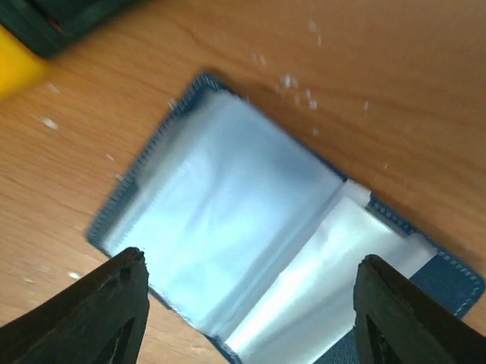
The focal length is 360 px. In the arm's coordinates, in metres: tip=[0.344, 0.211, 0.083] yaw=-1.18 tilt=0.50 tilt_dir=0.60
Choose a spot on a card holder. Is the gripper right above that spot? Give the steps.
Card holder: at (452, 283)
Going straight down, the gripper lands at: (271, 220)
Gap right in the image ≈ 0.076 m
Gap up in the image ≈ -0.026 m
Image right, in the arm's axes = (cos(yaw), sin(yaw)) = (cos(-1.18), sin(-1.18)) = (0.381, -0.925)
Image up, in the arm's axes = (-sin(yaw), cos(yaw)) = (0.925, 0.381)
Move = gap right × image right + gap up × image up = 0.076 × (0.381, -0.925) + (-0.026) × (0.925, 0.381) = (0.005, -0.080) m
New position = tip + move = (0.344, 0.211) + (0.005, -0.080) = (0.349, 0.131) m
Length of the move = √(0.005² + (-0.080)²) = 0.080 m
Lined up (within 0.02 m)? 0.080 ≥ 0.02, so no
